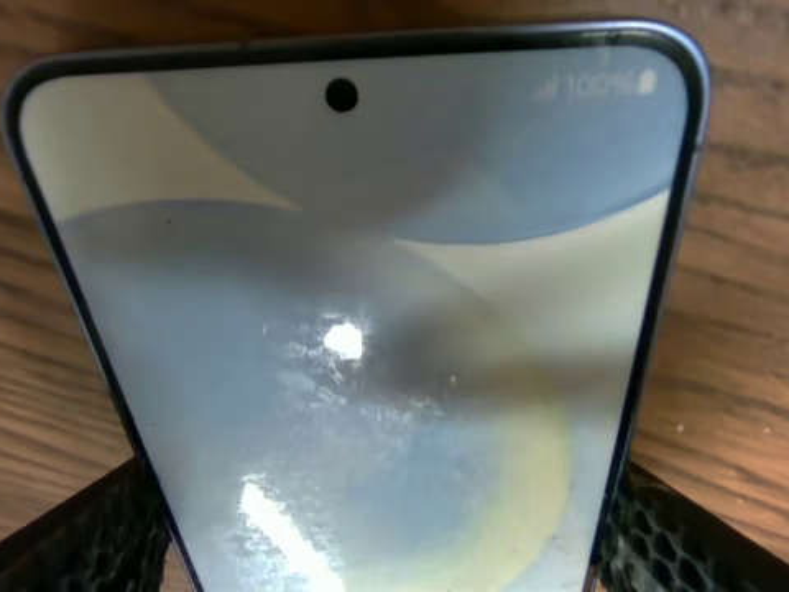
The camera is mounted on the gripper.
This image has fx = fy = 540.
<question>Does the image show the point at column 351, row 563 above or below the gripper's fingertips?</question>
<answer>below</answer>
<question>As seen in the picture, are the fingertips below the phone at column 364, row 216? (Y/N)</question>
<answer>Y</answer>
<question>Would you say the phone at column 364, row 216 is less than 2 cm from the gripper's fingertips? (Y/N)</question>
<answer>N</answer>
